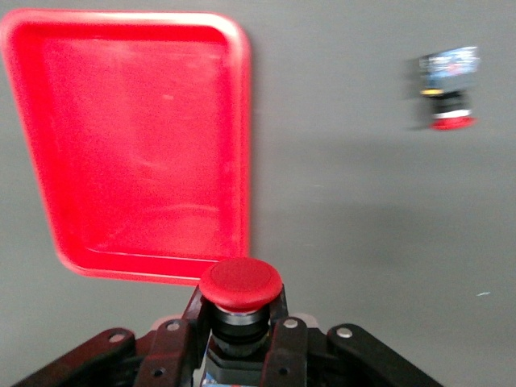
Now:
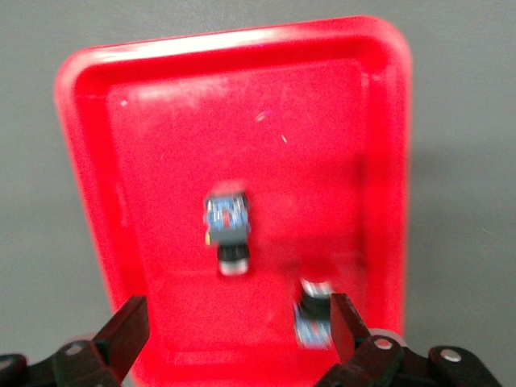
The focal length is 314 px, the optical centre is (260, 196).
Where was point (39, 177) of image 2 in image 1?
out of view
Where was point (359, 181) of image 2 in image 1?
[226, 135]
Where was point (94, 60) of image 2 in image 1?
[29, 18]
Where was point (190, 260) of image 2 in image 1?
[106, 180]
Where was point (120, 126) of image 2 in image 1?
[54, 71]
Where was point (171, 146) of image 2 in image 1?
[92, 91]
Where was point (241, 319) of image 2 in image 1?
[143, 229]
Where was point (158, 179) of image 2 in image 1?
[83, 115]
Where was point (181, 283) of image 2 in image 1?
[100, 196]
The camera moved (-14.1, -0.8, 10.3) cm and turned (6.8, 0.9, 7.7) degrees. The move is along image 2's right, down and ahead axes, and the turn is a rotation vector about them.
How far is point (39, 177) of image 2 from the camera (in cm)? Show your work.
Same point in image 1: out of view, so can't triangulate
Depth by eye ≈ 29.1 cm
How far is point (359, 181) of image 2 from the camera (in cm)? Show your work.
Same point in image 1: (226, 135)
Lens distortion: small
Corrected for the turn = (226, 135) rotated by (-6.8, -0.9, -7.7) degrees = (216, 178)
Disparity in x = 216 − 359 = -143 px
Pixels from centre = 216 − 260 = -44 px
Depth = (focal length × move right − pixels from centre × move ahead) / disparity = (314 × (-14.1) − (-44) × 10.3) / (-143) = (-4427.4 − (-453.2)) / (-143) = -3974.2 / (-143) = 27.8 cm
